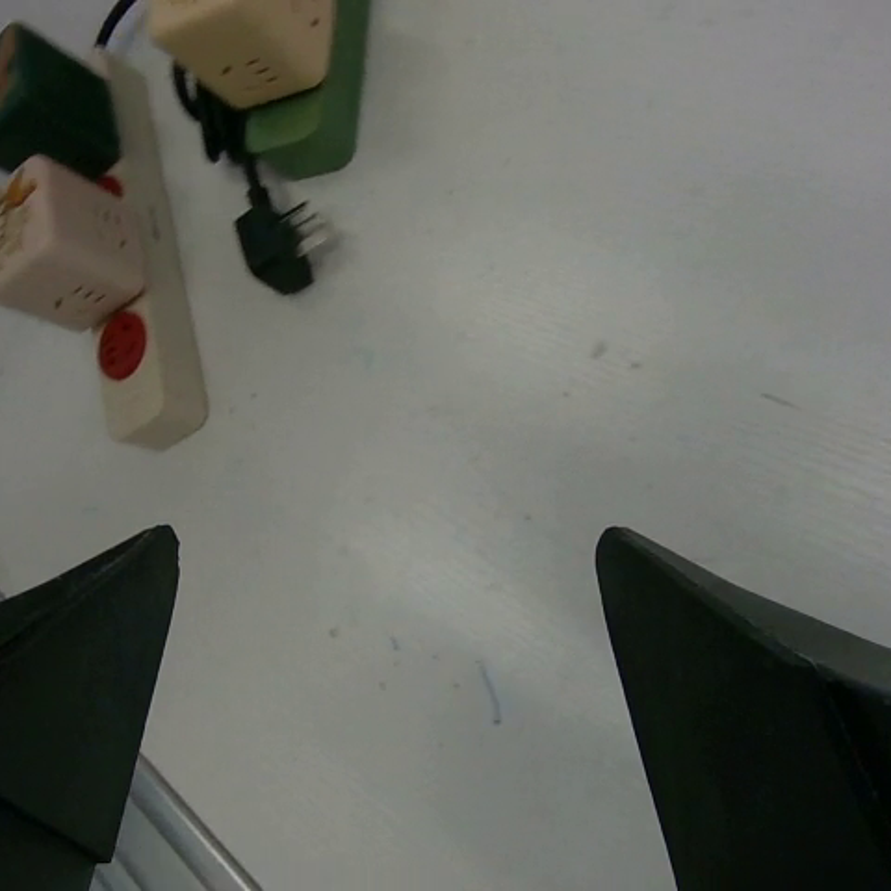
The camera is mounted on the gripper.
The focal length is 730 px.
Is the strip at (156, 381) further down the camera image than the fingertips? No.
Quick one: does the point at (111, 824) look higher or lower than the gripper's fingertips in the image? Lower.
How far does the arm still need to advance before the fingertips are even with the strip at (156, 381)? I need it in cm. 17.4 cm.
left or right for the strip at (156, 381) Left.
